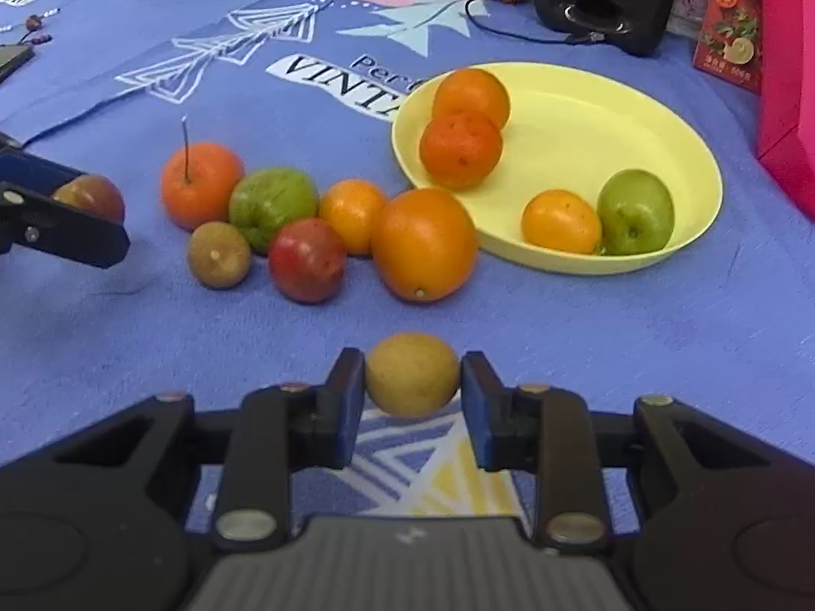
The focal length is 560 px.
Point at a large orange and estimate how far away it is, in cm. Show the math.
Pixel: (423, 243)
Endpoints: (413, 189), (435, 301)
Size in pixels = √((435 − 413)² + (301 − 189)²) = 114 px
Real size ≈ 4.4 cm
Distance from the camera = focal length × real size ÷ size in pixels = 560 × 4.4 ÷ 114 = 21.6 cm
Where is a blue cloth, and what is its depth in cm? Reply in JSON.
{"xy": [744, 347], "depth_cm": 20.5}
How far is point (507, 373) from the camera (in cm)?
19.2
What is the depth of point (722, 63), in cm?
39.7
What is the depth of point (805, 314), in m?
0.219
